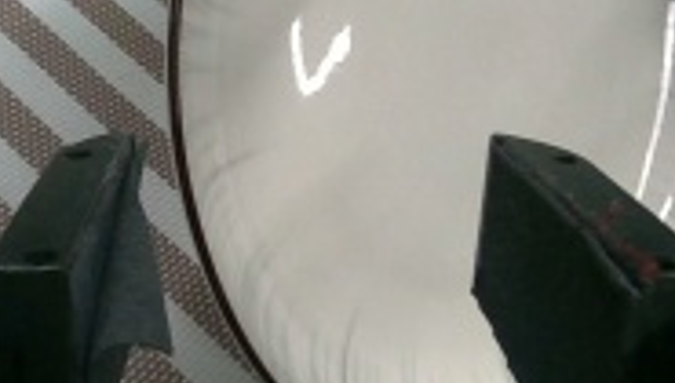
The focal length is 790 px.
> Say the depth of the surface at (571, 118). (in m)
0.212m
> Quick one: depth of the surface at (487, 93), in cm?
19.6cm
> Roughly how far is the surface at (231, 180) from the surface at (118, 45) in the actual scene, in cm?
8.8cm
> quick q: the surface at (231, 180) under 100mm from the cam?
no
